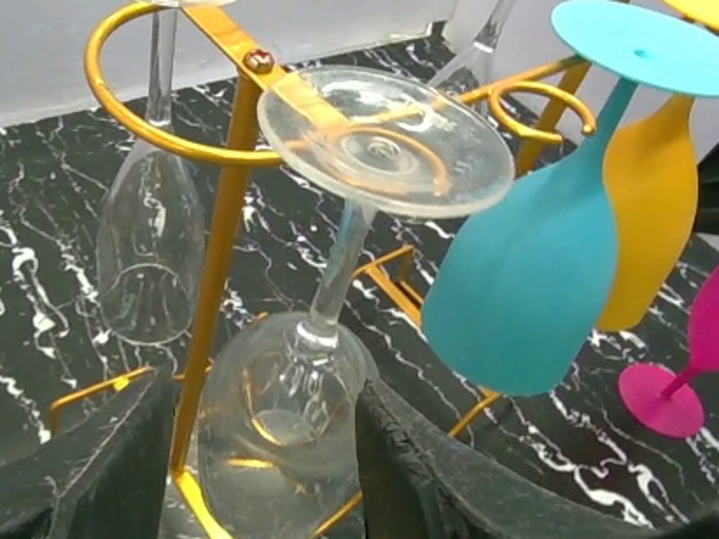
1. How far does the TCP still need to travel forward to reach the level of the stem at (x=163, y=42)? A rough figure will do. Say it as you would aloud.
one hundred fifty-one millimetres
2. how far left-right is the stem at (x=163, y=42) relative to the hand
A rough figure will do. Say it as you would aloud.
left by thirty-eight millimetres
